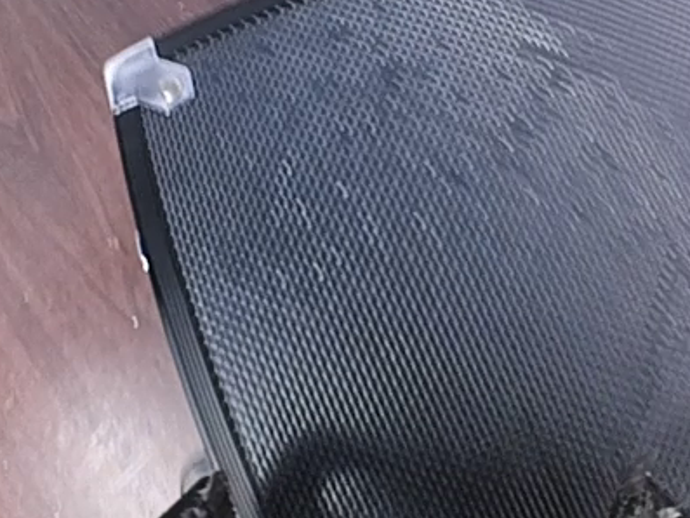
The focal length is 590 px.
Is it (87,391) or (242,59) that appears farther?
(87,391)

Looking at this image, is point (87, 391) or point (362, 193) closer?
point (362, 193)

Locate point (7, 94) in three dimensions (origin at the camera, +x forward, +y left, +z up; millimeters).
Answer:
(216, 145, 64)

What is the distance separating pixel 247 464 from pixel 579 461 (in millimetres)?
64

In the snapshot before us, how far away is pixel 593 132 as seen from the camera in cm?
11.2

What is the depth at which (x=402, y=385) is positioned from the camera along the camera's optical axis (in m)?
0.110

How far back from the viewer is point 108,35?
0.211m

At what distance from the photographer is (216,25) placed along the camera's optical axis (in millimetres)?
131

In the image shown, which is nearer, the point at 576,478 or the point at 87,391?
the point at 576,478

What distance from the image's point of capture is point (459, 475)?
10.5cm

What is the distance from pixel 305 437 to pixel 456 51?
8.6 centimetres

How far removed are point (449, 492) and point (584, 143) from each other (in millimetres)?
75

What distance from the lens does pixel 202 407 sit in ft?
0.379

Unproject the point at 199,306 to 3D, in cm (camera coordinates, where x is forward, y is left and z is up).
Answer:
(11.9, 3.0, -1.0)

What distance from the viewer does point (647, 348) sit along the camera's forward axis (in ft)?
0.339

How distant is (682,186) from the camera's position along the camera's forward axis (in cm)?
10.7

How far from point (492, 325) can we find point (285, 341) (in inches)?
1.57

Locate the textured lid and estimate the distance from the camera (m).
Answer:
[544,216], 0.111 m
